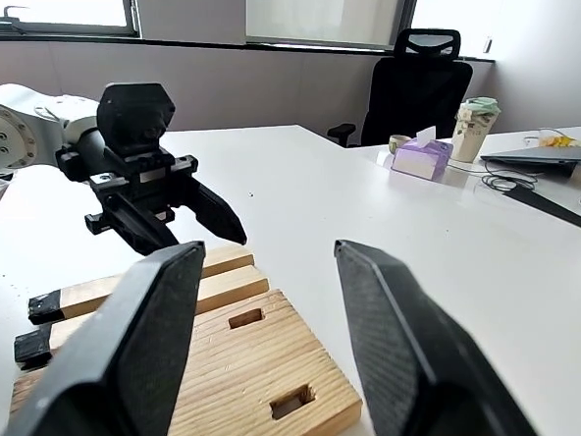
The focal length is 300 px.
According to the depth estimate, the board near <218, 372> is 217 millimetres from the camera.
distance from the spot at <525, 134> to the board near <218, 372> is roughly 1276 millimetres
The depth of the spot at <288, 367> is 225 millimetres.
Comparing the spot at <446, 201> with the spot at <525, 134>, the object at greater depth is the spot at <525, 134>.
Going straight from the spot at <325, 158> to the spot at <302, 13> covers 1030 millimetres.
